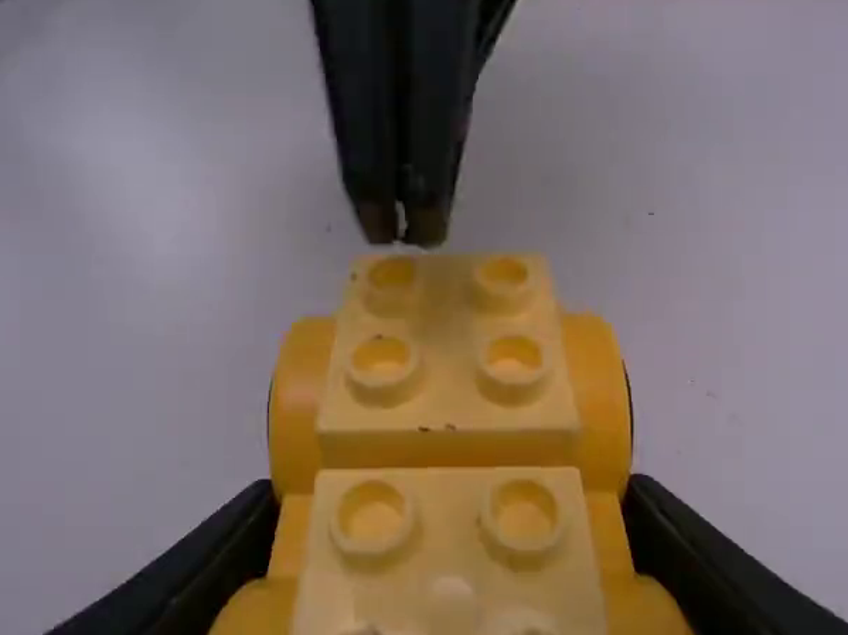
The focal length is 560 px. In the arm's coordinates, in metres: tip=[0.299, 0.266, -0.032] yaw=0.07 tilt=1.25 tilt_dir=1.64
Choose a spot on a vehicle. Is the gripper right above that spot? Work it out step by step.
Vehicle: at (450, 420)
Where the gripper would land: (456, 509)
Error right in the image ≈ 0.000 m
Error up in the image ≈ -0.002 m
Image right, in the arm's axes = (cos(yaw), sin(yaw)) = (cos(0.07), sin(0.07)) = (0.998, 0.070)
Image up, in the arm's axes = (-sin(yaw), cos(yaw)) = (-0.070, 0.998)
Move = error right × image right + error up × image up = 0.000 × (0.998, 0.070) + (-0.002) × (-0.070, 0.998) = (0.000, -0.002) m
Goal = tip + move = (0.299, 0.266) + (0.000, -0.002) = (0.299, 0.264) m
Distance to move = √(0.000² + (-0.002)²) = 0.002 m
Lined up (within 0.02 m)? 0.002 < 0.02, so yes
